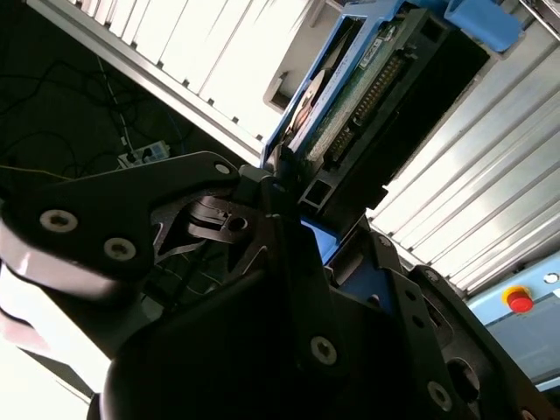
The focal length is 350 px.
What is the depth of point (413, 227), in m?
0.501
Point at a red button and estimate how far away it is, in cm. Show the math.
Position in the image: (520, 301)
Endpoints: (514, 291), (524, 311)
Apparent size = √((524 − 514)² + (311 − 291)²) = 22 px
Actual size ≈ 2.9 cm
Distance from the camera = focal length × actual size / apparent size = 350 × 2.9 / 22 = 46.1 cm
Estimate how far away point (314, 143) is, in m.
0.138
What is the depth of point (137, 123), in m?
1.367
